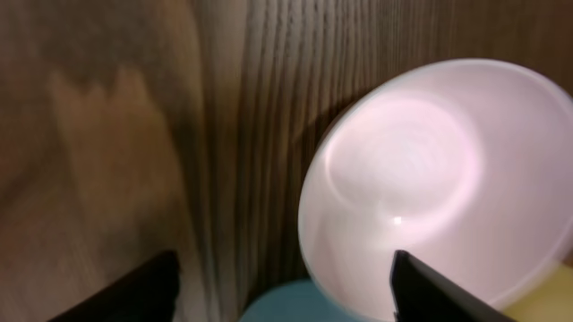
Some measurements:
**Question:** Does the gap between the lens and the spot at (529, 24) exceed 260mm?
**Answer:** no

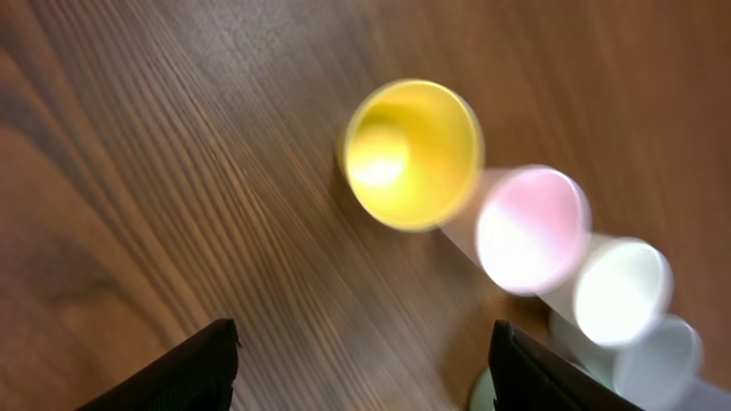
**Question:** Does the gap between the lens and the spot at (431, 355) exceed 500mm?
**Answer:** no

